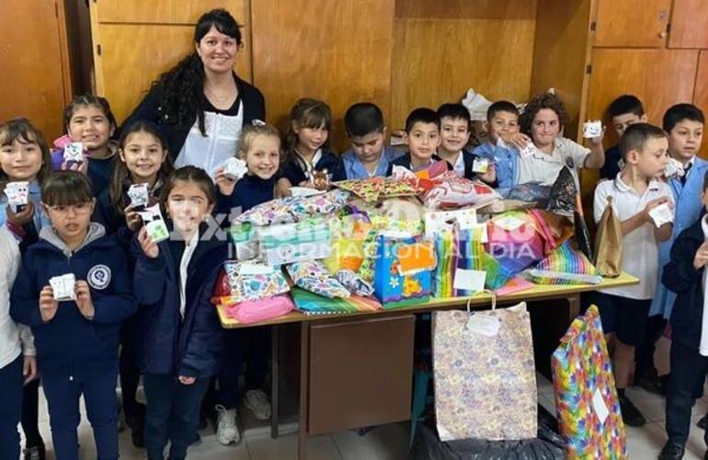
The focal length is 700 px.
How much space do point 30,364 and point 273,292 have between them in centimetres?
86

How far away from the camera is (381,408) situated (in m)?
2.50

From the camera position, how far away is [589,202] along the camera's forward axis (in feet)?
11.9

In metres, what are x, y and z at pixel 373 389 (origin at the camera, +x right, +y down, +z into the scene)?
(0.07, 0.56, 2.46)

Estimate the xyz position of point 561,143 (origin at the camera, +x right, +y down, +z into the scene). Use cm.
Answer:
(102, -43, 344)

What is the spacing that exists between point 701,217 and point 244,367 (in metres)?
2.07

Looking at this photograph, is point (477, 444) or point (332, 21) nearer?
point (477, 444)

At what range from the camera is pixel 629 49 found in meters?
3.54

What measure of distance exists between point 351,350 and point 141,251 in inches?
30.6

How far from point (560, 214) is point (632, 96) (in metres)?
1.29

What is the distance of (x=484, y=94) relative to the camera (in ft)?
13.0

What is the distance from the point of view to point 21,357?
2318 millimetres

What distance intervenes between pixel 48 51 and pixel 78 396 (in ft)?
5.39

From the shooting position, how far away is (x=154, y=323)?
2389 millimetres

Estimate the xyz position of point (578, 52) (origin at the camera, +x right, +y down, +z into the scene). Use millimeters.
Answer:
(1136, -894, 3535)

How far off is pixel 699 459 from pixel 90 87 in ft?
10.6

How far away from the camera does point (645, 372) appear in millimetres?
3395

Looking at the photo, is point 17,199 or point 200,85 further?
point 200,85

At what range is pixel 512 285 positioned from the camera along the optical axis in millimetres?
2516

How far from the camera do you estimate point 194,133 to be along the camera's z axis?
2.91m
